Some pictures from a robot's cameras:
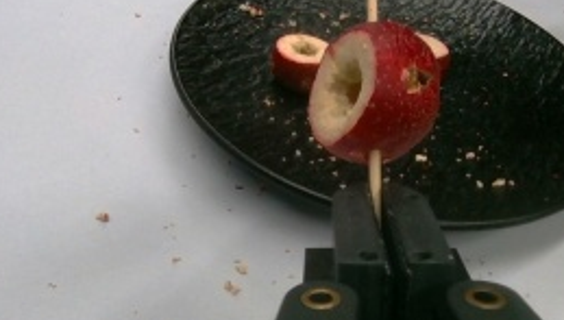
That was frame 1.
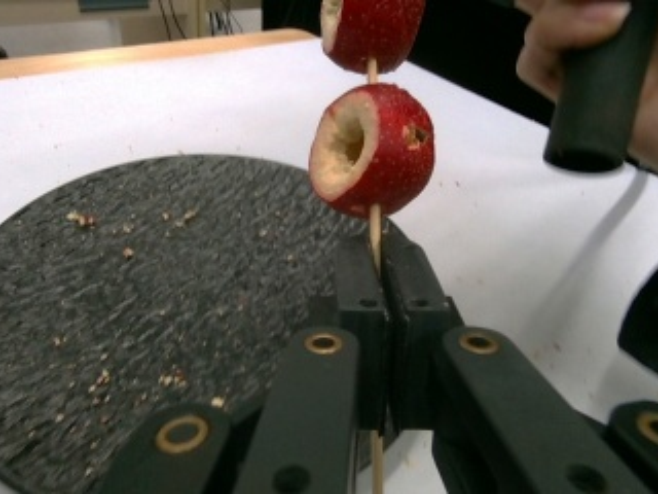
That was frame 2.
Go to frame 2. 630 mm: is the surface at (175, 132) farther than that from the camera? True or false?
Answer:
False.
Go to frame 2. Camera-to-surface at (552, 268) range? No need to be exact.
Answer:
Roughly 287 mm.
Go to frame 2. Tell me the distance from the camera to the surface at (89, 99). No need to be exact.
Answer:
Looks like 354 mm.
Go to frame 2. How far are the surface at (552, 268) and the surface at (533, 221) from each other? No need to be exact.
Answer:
Just about 51 mm.
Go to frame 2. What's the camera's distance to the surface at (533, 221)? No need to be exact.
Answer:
326 mm, roughly.
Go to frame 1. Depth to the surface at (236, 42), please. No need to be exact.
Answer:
That's 239 mm.
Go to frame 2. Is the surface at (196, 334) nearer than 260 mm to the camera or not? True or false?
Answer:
True.
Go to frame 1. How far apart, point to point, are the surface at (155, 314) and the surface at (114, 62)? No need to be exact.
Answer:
~142 mm
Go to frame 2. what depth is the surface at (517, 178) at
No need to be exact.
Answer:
I'd say 373 mm.
